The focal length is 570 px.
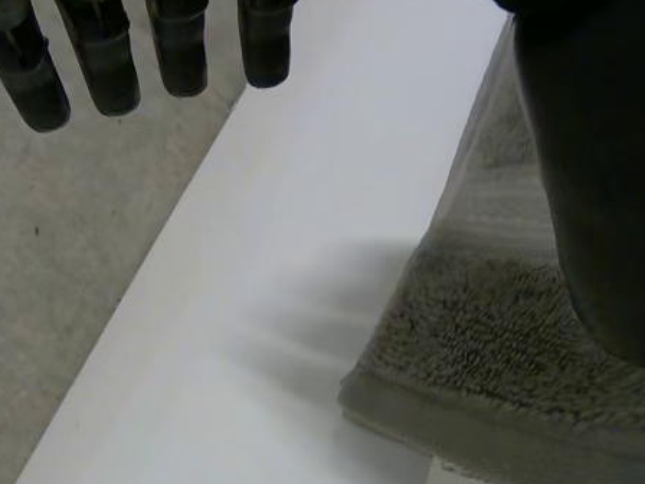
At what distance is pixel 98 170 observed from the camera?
1.753 feet

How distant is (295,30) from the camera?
1.927ft

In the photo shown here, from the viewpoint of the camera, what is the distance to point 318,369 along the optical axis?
246 mm

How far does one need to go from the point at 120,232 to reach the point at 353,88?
28.5 cm

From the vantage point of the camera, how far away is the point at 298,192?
1.200 ft

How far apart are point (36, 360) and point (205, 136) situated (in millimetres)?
279

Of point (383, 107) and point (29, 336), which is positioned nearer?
point (383, 107)

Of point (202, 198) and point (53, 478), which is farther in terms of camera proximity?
point (202, 198)

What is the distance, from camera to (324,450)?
21.6cm

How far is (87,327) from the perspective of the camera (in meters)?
0.531

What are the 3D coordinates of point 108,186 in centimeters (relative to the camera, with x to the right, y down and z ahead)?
(-20.8, -5.4, 54.0)

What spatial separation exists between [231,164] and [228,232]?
4.19 inches

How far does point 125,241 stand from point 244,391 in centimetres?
32.1

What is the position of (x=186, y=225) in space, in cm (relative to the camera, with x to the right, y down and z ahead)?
(-12.5, -1.5, 51.2)

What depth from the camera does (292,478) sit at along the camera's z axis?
0.219 m

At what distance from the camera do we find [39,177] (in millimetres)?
505

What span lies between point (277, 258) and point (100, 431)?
0.640 feet

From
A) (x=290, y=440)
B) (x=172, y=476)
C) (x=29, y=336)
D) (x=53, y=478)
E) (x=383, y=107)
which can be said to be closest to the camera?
(x=290, y=440)

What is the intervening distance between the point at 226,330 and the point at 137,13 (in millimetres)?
370

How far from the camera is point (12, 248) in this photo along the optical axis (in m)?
0.494

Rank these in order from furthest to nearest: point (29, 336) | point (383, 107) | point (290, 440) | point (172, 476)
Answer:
point (29, 336)
point (383, 107)
point (172, 476)
point (290, 440)

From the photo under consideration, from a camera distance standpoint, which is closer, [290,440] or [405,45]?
[290,440]

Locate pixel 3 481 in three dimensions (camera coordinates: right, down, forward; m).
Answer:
(-0.298, 0.224, 0.493)
